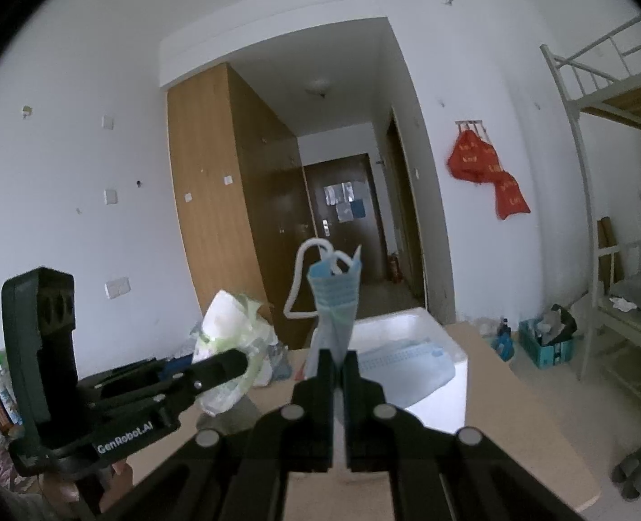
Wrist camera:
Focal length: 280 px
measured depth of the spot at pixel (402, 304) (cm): 296.8
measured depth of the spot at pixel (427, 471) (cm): 4.9
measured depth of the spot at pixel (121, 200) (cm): 130.8
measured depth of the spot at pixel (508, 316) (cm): 154.8
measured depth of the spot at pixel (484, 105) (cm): 136.2
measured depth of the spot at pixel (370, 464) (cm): 6.4
